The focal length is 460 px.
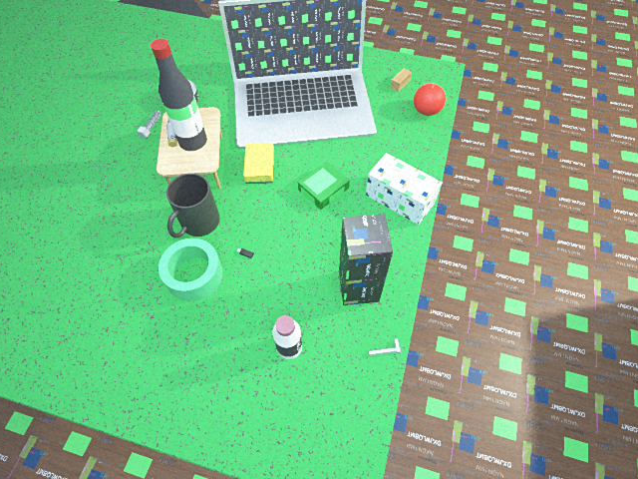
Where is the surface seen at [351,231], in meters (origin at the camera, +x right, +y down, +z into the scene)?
(0.050, -0.013, 0.711)

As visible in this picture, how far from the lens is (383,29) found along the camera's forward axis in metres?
2.673

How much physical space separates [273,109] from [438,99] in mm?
383

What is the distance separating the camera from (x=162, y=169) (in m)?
0.924

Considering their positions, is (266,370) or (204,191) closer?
(266,370)

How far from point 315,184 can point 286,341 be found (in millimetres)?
364

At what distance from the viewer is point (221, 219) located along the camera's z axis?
0.954 metres

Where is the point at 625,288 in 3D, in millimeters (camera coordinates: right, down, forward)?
(1213, 196, 1831)

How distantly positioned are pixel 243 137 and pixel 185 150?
15.6cm

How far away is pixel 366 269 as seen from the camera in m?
0.735

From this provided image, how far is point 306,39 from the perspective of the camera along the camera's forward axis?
1.081 m

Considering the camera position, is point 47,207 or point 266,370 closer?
point 266,370

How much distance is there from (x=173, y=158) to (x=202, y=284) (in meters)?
0.287

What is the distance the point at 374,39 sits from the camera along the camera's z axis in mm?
2628

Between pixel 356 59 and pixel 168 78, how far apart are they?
1.691ft

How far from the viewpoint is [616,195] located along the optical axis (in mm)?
2063

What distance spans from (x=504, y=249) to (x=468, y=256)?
162 millimetres

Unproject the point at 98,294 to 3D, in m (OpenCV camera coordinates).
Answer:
(-0.420, 0.105, 0.868)

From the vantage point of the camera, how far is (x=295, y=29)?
105.9 cm

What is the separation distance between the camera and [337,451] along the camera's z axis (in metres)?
0.729
